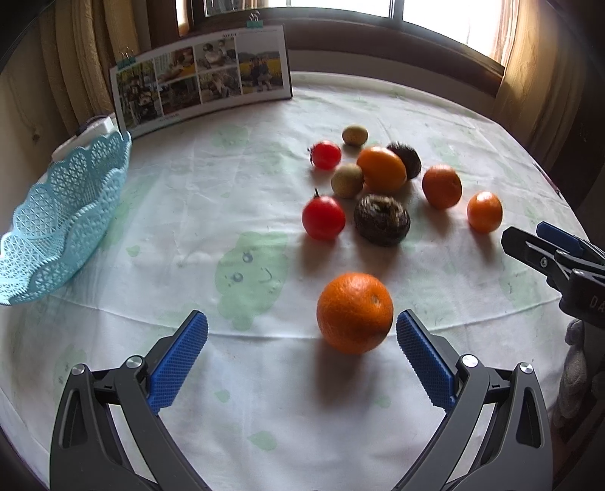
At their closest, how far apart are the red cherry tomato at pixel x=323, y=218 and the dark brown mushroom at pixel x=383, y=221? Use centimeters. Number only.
1
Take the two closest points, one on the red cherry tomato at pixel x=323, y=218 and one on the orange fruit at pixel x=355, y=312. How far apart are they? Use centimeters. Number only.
4
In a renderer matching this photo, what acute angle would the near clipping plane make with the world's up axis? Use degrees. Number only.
54
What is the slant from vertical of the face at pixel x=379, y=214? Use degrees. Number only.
64
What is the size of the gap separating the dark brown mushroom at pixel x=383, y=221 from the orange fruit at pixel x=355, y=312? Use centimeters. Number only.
4
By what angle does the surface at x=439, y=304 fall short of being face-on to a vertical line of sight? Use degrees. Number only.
0
